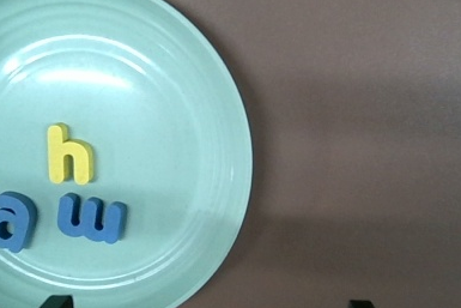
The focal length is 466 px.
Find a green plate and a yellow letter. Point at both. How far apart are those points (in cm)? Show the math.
Green plate: at (190, 70), depth ≈ 25.0 cm
Yellow letter: at (70, 154), depth ≈ 26.1 cm
Gap in the image plane ≈ 8.2 cm
Depth gap = 26.1 - 25.0 = 1.1 cm
Distance = √(gap in the image plane² + depth gap²) = √(8.2² + 1.1²) = 8.3 cm
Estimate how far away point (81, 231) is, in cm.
26.9
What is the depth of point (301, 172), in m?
0.272
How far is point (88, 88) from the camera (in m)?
0.261
